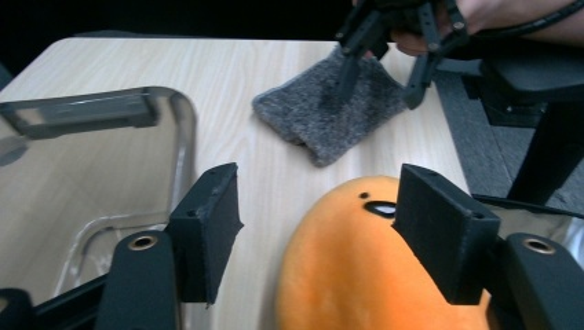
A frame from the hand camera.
**Depth-wise, which is further back, pixel (515, 222) or the plush @ (365, 268)?
A) the plush @ (365, 268)
B) pixel (515, 222)**
B

**Which one's further back, pixel (492, 28) or pixel (455, 84)?
A) pixel (455, 84)
B) pixel (492, 28)**
A

**For this image, determine the depth of pixel (536, 143).
A) 469 mm
B) 257 mm
C) 141 mm
D) 77 mm**
A

